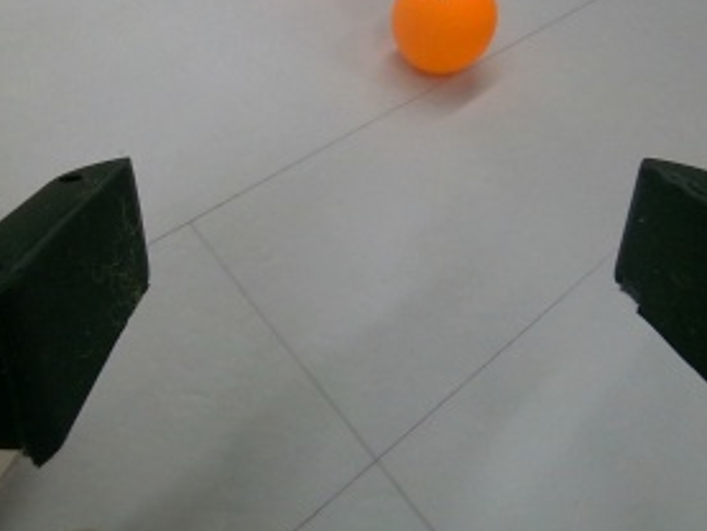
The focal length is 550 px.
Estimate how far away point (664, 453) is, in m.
0.142
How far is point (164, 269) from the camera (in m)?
0.166
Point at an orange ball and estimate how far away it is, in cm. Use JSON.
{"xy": [447, 3], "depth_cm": 19.4}
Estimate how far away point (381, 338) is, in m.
0.157
